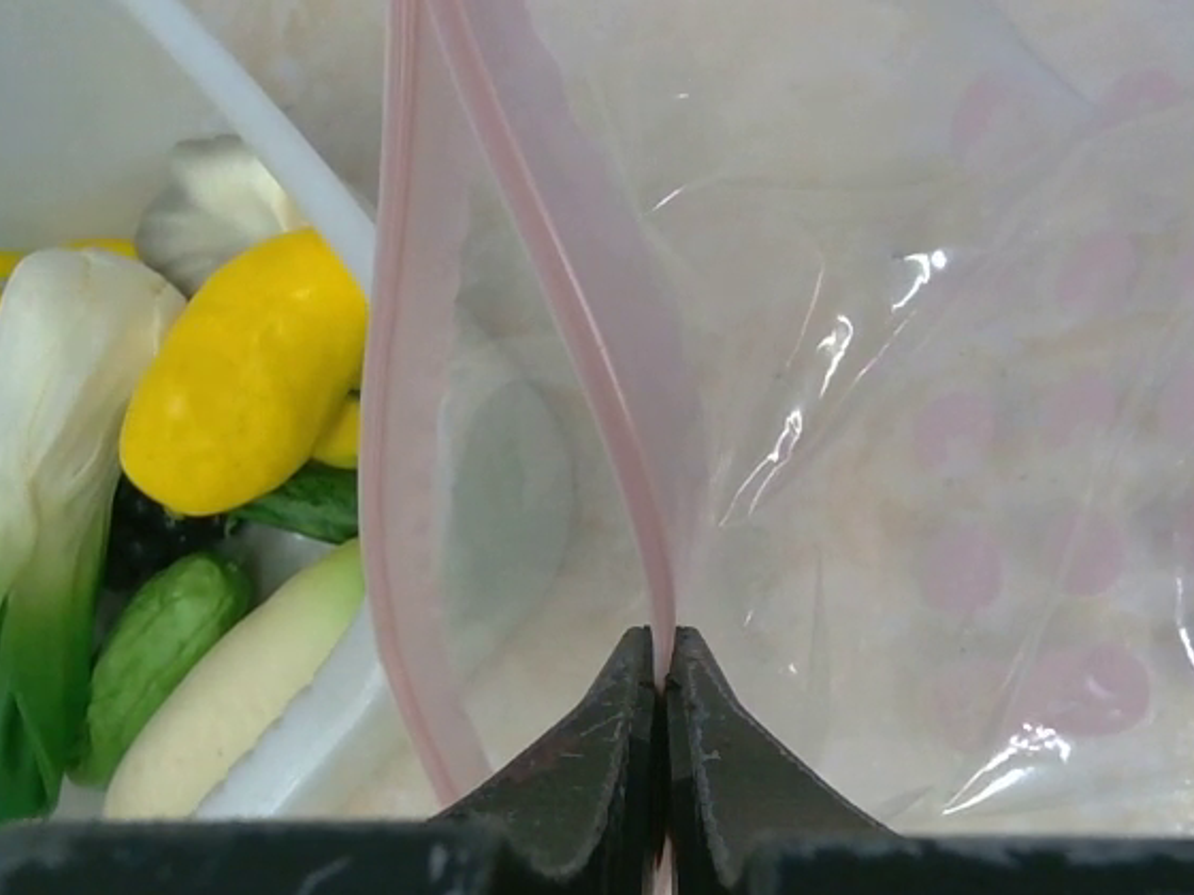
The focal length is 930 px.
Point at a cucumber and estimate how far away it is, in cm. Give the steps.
Position in the image: (195, 597)
Edge pixels: (84, 732), (225, 561)
Apparent size = √((225 − 84)² + (732 − 561)²) = 222 px
True size ≈ 8.9 cm
Depth = focal length × true size ÷ apparent size = 930 × 8.9 ÷ 222 = 37.3 cm
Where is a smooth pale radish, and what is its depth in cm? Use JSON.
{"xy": [239, 687], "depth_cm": 32.3}
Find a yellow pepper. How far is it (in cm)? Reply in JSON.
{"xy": [239, 403], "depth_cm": 30.6}
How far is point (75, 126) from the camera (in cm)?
33.0
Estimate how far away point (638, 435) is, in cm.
35.5
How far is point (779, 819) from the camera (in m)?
0.08
